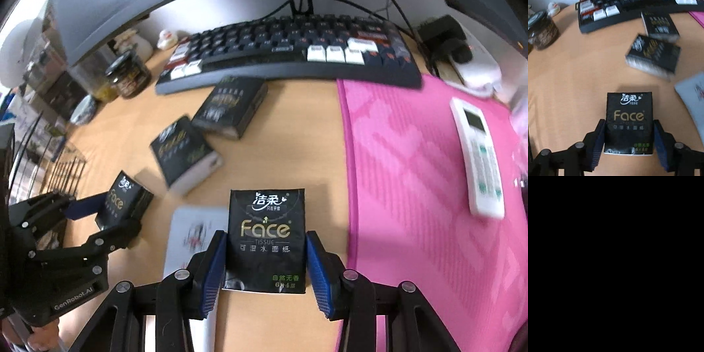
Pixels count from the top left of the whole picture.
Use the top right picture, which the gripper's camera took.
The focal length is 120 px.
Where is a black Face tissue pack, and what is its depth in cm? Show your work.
Pixel: (629, 122)
Edge pixels: (605, 123), (653, 123)
Size in pixels = 653 - 605 = 48 px
Physical size ≈ 4.6 cm
Depth = focal length × physical size / size in pixels = 120 × 4.6 / 48 = 11.5 cm
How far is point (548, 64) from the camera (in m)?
0.171
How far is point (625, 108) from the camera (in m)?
0.116
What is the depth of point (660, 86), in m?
0.139
